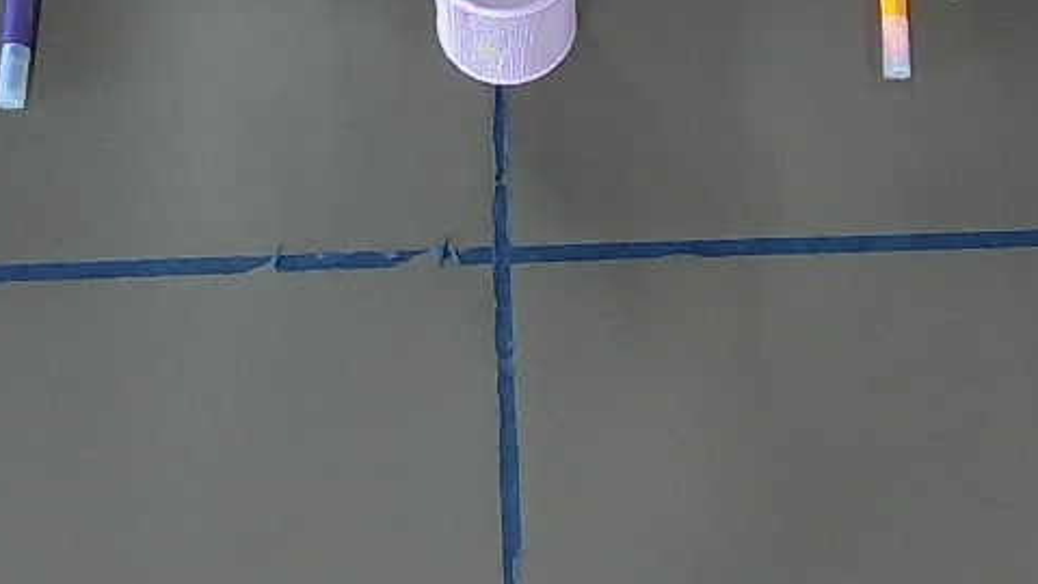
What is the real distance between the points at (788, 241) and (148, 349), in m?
0.356
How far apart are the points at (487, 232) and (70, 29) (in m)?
0.277
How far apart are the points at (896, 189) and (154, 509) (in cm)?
43.9
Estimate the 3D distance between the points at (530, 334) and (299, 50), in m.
0.220
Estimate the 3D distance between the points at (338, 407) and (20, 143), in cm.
24.0
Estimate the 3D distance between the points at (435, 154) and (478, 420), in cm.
15.5
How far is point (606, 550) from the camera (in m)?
0.775
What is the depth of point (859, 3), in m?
0.913
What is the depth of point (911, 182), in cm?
86.1
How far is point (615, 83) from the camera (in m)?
0.882
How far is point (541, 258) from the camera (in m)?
0.833
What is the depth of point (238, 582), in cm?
75.8
